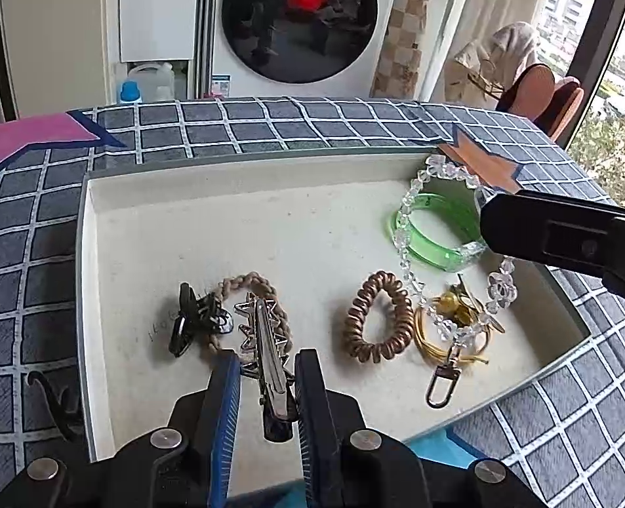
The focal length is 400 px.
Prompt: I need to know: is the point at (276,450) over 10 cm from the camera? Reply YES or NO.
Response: YES.

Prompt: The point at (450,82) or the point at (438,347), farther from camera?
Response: The point at (450,82).

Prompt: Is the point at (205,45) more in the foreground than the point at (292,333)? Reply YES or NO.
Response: NO.

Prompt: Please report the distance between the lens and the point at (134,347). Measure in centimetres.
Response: 19.3 cm.

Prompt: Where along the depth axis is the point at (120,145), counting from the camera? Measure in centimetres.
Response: 31.8 cm.

